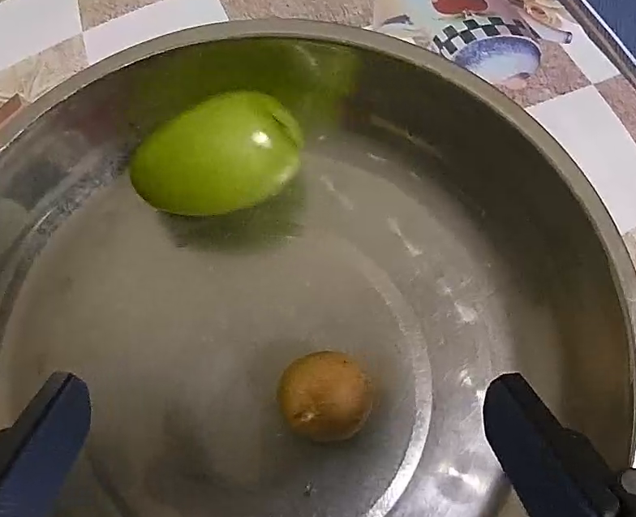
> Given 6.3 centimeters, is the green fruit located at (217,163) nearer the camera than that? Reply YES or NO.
NO
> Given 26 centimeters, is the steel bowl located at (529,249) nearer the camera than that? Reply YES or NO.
YES
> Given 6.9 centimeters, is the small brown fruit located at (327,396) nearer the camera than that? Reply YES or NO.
NO
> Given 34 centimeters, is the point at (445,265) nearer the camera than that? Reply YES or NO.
YES
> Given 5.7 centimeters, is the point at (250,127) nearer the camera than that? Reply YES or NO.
NO
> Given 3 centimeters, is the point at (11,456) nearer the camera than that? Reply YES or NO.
NO
